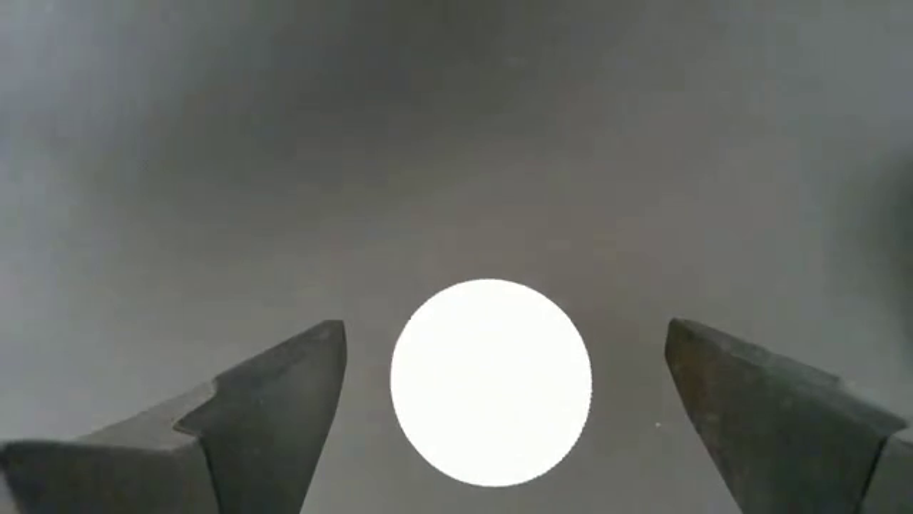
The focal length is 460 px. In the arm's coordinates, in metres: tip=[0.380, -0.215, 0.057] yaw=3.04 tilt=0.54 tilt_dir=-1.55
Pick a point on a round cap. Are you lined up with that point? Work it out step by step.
Round cap: pixel (491, 381)
Spot straight below the gripper: (502, 341)
Gap right in the image ≈ -0.002 m
Gap up in the image ≈ -0.008 m
Image right, in the arm's axes = (cos(yaw), sin(yaw)) = (cos(3.04), sin(3.04)) = (-0.995, 0.101)
Image up, in the arm's axes = (-sin(yaw), cos(yaw)) = (-0.101, -0.995)
Move = gap right · image right + gap up · image up = -0.002 · (-0.995, 0.101) + (-0.008) · (-0.101, -0.995) = (0.003, 0.008) m
Goal = tip + move = (0.380, -0.215) + (0.003, 0.008) = (0.383, -0.207) m
Distance to move = √(0.003² + 0.008²) = 0.009 m
Lined up (within 0.02 m)? 0.009 < 0.02, so yes
